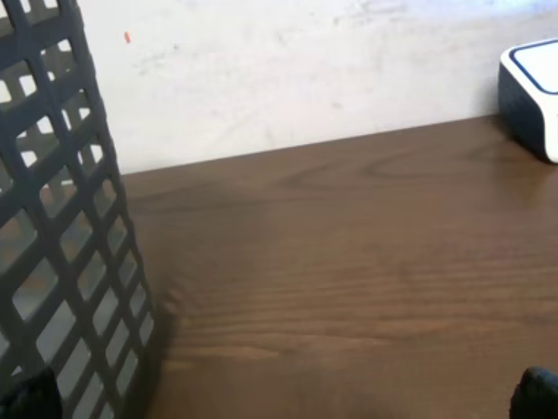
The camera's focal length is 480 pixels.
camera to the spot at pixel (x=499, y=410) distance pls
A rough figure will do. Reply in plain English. About 10 inches from the camera.
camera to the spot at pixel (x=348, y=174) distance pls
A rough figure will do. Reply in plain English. About 20 inches from the camera.
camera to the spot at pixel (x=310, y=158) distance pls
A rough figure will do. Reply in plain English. About 22 inches from the camera.
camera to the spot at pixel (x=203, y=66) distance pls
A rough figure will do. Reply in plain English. About 22 inches from the camera.
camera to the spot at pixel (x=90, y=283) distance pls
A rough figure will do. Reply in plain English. About 9 inches from the camera.
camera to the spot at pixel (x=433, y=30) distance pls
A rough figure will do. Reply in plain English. About 22 inches from the camera.
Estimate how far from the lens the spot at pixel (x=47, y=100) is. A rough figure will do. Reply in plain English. It's about 8 inches away.
